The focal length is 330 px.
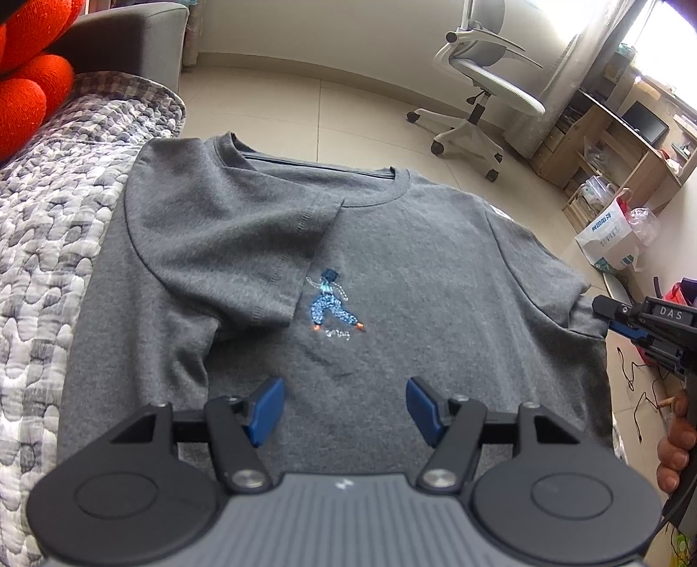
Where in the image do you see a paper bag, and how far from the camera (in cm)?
(610, 236), 117.4 cm

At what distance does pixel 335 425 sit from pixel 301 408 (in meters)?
0.019

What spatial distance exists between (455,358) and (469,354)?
1.2 cm

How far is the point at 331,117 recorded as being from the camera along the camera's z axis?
4.258 ft

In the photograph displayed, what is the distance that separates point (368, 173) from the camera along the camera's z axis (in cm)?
31.7

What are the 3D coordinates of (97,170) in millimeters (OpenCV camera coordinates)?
(-219, -122, 210)

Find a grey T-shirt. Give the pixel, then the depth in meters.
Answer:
[392,262], 0.234 meters

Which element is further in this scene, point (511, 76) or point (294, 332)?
point (511, 76)

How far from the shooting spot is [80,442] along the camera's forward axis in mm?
107

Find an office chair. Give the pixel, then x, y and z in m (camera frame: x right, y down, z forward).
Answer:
(488, 87), at (0.641, -0.968, 1.093)

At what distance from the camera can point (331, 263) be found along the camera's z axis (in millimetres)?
218

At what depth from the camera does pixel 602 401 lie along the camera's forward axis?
20.1 centimetres

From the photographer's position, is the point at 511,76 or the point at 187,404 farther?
the point at 511,76

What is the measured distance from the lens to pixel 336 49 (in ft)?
4.760

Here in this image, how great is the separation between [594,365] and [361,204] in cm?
24.6

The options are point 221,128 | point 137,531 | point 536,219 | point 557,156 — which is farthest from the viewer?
point 557,156

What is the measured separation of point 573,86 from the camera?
127.1 centimetres

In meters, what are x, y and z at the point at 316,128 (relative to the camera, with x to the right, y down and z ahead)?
(-0.111, -0.736, 1.197)

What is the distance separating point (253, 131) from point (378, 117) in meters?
0.695

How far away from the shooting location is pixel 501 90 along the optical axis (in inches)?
42.28

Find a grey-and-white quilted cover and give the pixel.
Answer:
(39,244)
